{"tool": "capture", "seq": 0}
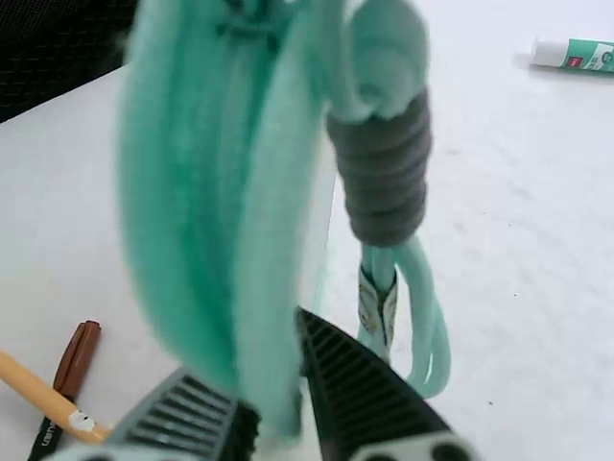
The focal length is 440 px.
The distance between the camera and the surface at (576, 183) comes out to 240 millimeters.
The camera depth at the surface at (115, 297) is 235 millimeters.
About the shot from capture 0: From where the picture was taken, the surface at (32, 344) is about 230 millimeters away.
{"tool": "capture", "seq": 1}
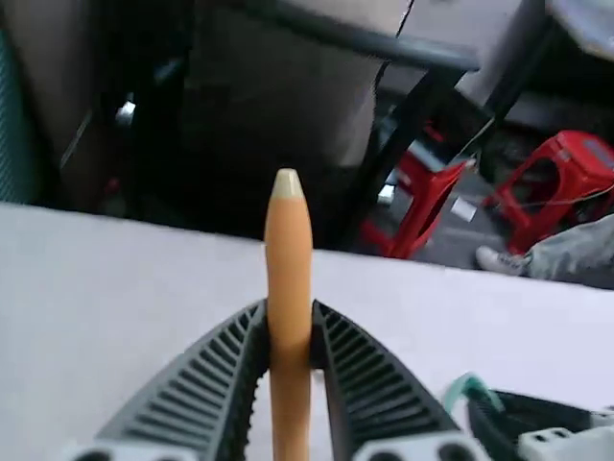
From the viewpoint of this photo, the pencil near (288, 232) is 116 millimeters away.
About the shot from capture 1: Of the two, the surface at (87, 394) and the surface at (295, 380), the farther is the surface at (87, 394).
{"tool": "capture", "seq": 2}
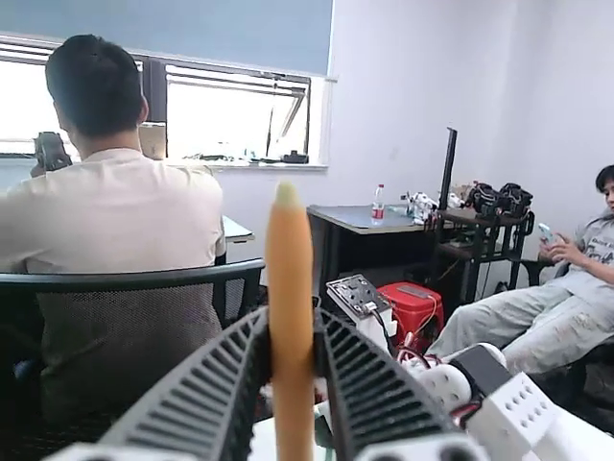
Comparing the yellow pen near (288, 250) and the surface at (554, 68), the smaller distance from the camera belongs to the yellow pen near (288, 250).
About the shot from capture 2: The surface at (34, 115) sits 2105 millimeters from the camera.
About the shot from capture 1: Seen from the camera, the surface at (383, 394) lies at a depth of 95 millimeters.
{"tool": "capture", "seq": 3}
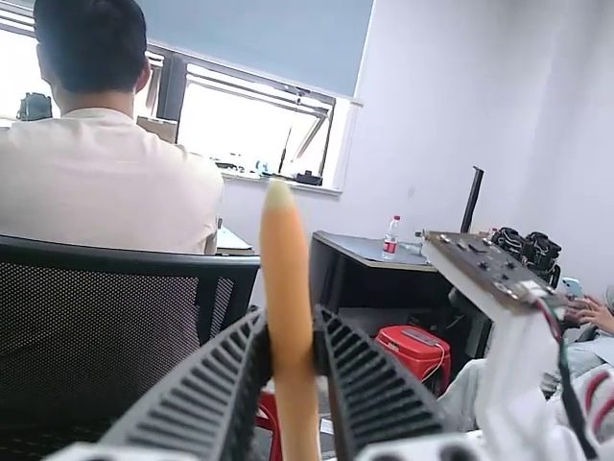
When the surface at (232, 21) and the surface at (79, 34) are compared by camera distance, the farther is the surface at (232, 21).
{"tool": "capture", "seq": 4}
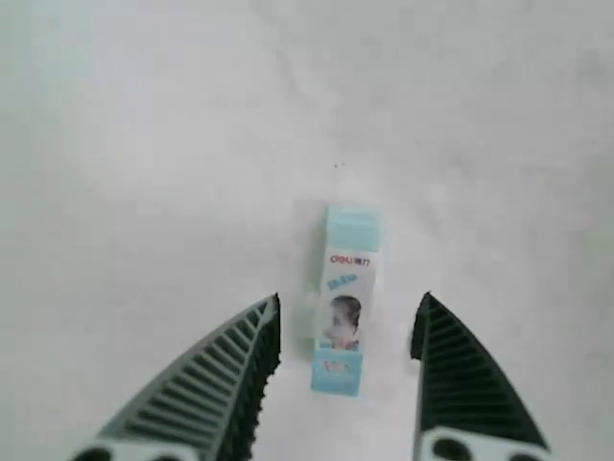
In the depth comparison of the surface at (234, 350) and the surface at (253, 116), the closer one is the surface at (234, 350).
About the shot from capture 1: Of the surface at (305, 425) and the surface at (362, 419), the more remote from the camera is the surface at (305, 425).
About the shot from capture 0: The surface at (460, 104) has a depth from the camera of 266 millimeters.
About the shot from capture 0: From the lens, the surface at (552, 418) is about 196 millimeters away.
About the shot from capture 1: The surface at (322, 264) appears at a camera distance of 506 millimeters.
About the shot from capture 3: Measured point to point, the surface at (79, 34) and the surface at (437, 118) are 2599 millimeters apart.
